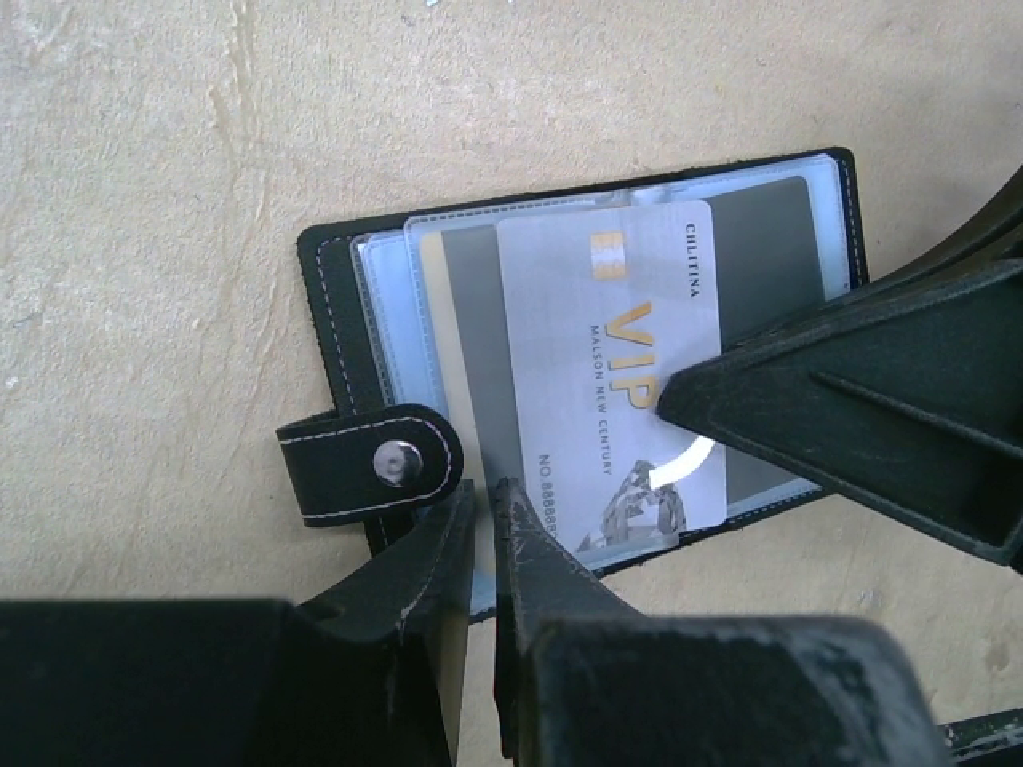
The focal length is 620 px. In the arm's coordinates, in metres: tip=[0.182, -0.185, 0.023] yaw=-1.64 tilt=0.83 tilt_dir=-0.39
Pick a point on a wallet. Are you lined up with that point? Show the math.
Wallet: pixel (459, 334)
Spot straight below the gripper: (471, 483)
Offset right in the picture: about -0.006 m
Offset up in the picture: about 0.038 m
Picture right, in the arm's axes = (cos(yaw), sin(yaw)) = (cos(-1.64), sin(-1.64)) = (-0.069, -0.998)
Picture up, in the arm's axes = (-sin(yaw), cos(yaw)) = (0.998, -0.069)
Move = offset right * picture right + offset up * picture up = -0.006 * (-0.069, -0.998) + 0.038 * (0.998, -0.069) = (0.038, 0.003) m
New position = tip + move = (0.182, -0.185) + (0.038, 0.003) = (0.220, -0.182) m
Length of the move = sqrt(0.038^2 + 0.003^2) = 0.038 m
Lined up (within 0.02 m)? 0.038 >= 0.02, so no
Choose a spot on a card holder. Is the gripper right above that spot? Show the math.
Card holder: pixel (368, 376)
Spot straight below the gripper: (471, 483)
Offset right in the picture: about -0.026 m
Offset up in the picture: about 0.028 m
Picture right, in the arm's axes = (cos(yaw), sin(yaw)) = (cos(-1.64), sin(-1.64)) = (-0.069, -0.998)
Picture up, in the arm's axes = (-sin(yaw), cos(yaw)) = (0.998, -0.069)
Move = offset right * picture right + offset up * picture up = -0.026 * (-0.069, -0.998) + 0.028 * (0.998, -0.069) = (0.030, 0.024) m
New position = tip + move = (0.182, -0.185) + (0.030, 0.024) = (0.212, -0.161) m
Length of the move = sqrt(0.030^2 + 0.024^2) = 0.038 m
Lined up (within 0.02 m)? 0.038 >= 0.02, so no
